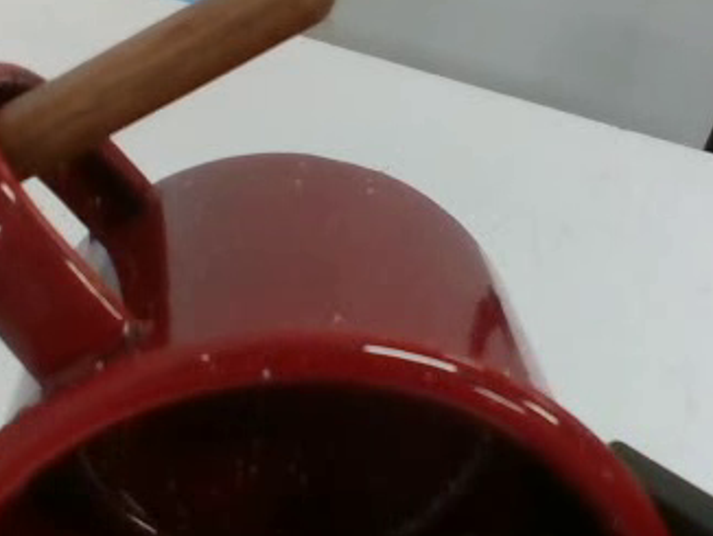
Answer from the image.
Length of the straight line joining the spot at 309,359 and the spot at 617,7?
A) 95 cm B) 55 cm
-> A
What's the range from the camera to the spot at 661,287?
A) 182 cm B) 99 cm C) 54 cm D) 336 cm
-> C
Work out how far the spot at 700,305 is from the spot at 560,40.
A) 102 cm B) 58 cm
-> B
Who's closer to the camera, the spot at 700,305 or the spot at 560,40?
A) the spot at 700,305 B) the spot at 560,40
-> A
